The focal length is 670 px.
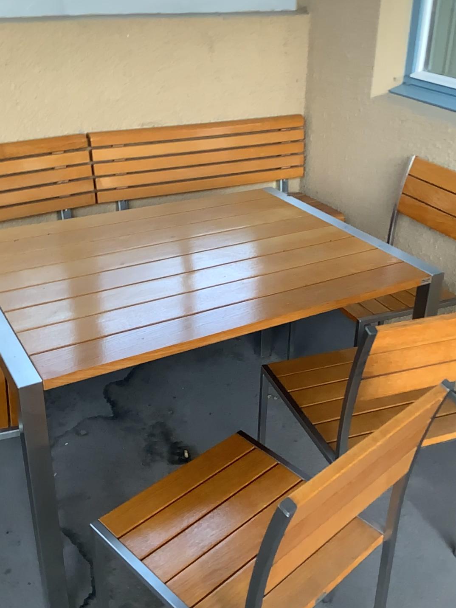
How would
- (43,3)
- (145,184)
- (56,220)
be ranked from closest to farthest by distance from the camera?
(56,220)
(43,3)
(145,184)

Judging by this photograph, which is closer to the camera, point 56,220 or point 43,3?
point 56,220

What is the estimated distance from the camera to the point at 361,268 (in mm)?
1927

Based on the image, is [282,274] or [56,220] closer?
[282,274]

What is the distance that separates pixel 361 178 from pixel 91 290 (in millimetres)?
1636

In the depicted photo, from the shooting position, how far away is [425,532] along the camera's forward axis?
202cm

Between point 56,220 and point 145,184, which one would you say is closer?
point 56,220

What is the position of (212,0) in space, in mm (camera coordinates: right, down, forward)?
(-71, -1385, 3030)

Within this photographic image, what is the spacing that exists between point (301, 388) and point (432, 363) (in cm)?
48

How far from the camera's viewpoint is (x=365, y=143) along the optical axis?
2.92m

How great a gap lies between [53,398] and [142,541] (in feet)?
4.02

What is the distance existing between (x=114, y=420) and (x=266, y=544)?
156 cm

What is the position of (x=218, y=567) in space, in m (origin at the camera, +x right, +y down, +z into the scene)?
(-0.02, 0.51, 1.32)

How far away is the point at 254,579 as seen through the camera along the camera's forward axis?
1.15 metres

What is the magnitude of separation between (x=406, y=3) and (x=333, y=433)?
73.5 inches

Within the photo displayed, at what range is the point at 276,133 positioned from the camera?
3.28 m

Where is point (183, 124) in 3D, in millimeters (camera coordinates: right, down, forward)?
(-205, -834, 3107)

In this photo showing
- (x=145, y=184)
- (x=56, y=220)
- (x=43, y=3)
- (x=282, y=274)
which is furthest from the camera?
(x=145, y=184)

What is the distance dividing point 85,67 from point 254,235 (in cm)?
125

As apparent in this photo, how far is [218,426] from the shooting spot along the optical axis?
2.44 m

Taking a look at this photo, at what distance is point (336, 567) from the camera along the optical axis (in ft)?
4.41

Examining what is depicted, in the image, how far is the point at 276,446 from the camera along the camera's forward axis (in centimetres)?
238

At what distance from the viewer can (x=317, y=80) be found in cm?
312
